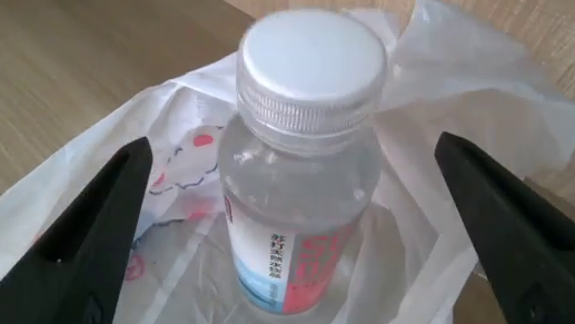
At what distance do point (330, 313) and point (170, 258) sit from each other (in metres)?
0.113

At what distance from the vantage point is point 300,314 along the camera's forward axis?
0.218 meters

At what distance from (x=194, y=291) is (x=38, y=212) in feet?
0.348

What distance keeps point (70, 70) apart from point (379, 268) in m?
0.350

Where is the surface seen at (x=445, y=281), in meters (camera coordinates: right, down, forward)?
(0.057, 0.043, 0.133)

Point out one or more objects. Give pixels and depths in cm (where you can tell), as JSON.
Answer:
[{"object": "bag", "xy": [476, 99], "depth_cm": 14.9}, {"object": "bottle", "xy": [297, 199]}]

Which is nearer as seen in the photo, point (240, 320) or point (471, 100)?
point (471, 100)

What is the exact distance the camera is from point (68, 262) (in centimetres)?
7.0

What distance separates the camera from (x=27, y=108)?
329 millimetres

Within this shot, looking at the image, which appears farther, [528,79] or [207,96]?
[207,96]

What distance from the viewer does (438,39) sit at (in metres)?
0.138

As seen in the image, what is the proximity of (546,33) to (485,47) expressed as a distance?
0.460ft

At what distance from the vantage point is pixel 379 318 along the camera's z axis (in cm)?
22.2

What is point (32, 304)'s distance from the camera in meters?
0.061

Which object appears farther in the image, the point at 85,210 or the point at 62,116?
the point at 62,116

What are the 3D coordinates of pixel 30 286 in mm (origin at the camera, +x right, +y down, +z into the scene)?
(-48, 23, 64)

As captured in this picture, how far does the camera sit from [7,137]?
30.9 centimetres

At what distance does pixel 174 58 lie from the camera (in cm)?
36.9
